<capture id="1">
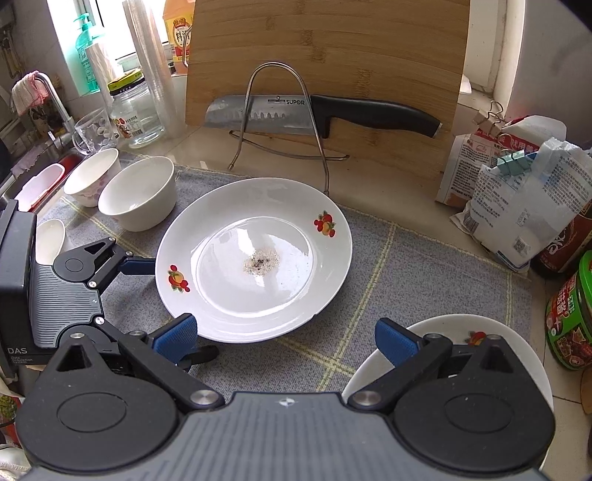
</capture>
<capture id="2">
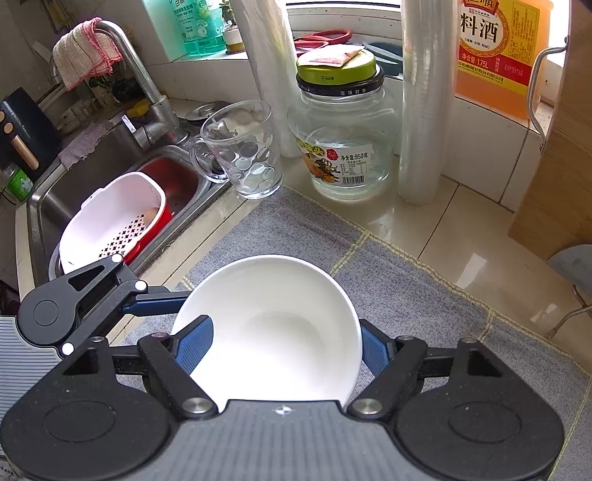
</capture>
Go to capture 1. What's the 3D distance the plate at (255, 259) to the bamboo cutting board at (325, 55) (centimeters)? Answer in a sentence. Measured point to point, the plate at (255, 259) and the bamboo cutting board at (325, 55) are 22.3 centimetres apart.
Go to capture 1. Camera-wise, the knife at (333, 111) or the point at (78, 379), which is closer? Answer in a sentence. Between the knife at (333, 111) and the point at (78, 379), the one that comes first in depth is the point at (78, 379).
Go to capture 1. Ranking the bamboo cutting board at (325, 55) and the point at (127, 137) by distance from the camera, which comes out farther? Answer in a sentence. When the bamboo cutting board at (325, 55) and the point at (127, 137) are compared by camera distance, the farther is the point at (127, 137).
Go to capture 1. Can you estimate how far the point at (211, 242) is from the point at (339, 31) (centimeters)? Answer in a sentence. Taking depth into account, the point at (339, 31) and the point at (211, 242) are 25.9 centimetres apart.
